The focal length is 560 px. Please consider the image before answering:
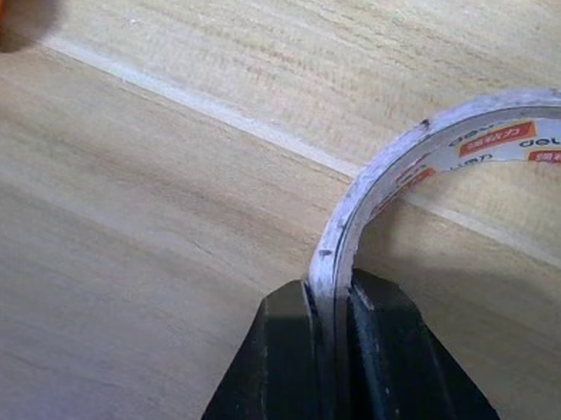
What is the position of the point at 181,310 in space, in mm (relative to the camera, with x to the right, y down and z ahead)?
(-18, 19, 103)

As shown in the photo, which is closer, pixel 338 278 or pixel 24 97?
pixel 338 278

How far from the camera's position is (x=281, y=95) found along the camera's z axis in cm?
11.6

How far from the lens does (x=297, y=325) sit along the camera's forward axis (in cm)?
7.7

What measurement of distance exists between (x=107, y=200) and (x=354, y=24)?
0.204 ft

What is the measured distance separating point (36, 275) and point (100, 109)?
36 mm

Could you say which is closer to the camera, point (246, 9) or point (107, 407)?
point (107, 407)

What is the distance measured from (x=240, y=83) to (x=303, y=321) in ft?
0.191

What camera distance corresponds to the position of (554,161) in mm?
112

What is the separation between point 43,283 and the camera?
0.344ft

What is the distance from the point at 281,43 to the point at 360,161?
0.100ft

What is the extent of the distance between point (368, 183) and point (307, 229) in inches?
0.67

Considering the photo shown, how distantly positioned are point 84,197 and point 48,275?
0.017m

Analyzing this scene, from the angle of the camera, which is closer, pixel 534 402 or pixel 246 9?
pixel 534 402

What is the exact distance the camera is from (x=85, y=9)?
0.402ft

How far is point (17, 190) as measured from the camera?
11.1 centimetres

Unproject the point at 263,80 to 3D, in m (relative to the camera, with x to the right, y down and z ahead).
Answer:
(-0.004, -0.026, 0.117)

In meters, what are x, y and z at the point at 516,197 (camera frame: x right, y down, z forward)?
(0.046, -0.002, 0.111)

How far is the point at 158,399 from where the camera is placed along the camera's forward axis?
0.099 m

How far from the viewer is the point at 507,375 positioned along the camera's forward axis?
0.103 m

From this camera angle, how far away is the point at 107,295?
0.342ft
